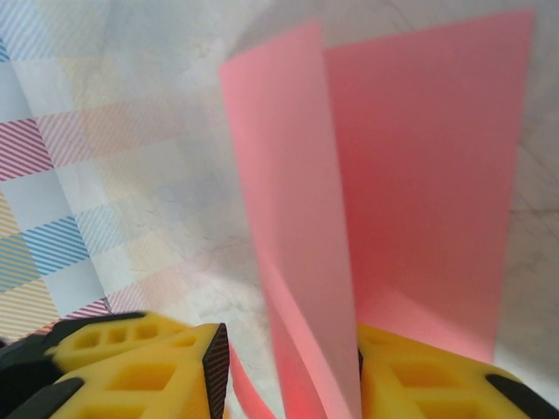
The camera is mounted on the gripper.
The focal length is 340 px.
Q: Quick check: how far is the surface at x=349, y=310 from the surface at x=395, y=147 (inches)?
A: Measured point to point, the surface at x=349, y=310 and the surface at x=395, y=147 are 2.4 in apart.
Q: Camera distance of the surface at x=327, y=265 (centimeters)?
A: The depth of the surface at x=327, y=265 is 12.3 cm.
